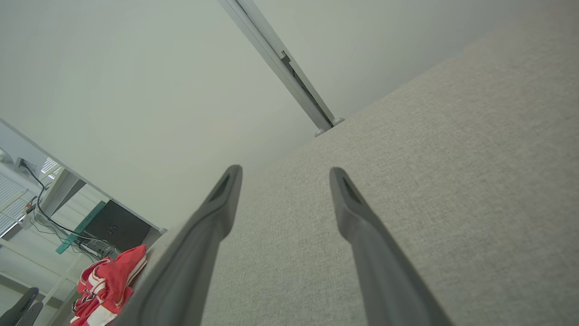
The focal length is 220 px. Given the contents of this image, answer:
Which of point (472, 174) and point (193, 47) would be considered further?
point (193, 47)

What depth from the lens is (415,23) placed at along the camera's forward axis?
20.63 inches

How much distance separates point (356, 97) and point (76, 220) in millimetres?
3284

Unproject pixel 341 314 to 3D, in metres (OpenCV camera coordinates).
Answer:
(0.042, 0.120, 0.170)

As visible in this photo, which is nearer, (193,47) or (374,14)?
(374,14)

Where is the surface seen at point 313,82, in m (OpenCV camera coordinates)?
(0.073, -0.226, 0.632)

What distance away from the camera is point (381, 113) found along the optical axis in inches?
13.38

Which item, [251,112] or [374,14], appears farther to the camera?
[251,112]

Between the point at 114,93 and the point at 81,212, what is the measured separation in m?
2.730

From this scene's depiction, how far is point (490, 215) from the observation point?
0.150 m

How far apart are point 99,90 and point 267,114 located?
55.9cm

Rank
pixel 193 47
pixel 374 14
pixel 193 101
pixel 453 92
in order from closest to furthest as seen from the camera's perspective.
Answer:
pixel 453 92 → pixel 374 14 → pixel 193 47 → pixel 193 101

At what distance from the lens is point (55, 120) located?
0.785 metres

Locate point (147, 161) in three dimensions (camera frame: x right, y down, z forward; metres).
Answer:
(-0.553, 0.002, 0.862)

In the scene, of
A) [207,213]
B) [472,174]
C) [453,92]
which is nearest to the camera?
[207,213]

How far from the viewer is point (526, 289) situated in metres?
0.115

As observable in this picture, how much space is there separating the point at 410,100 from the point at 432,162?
138mm

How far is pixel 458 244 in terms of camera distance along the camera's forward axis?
151 mm

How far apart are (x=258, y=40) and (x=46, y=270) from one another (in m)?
3.189

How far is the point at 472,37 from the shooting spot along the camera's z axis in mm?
523

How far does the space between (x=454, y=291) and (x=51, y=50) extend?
1.068m

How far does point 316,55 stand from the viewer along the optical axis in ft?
1.929

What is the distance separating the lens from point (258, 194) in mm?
397
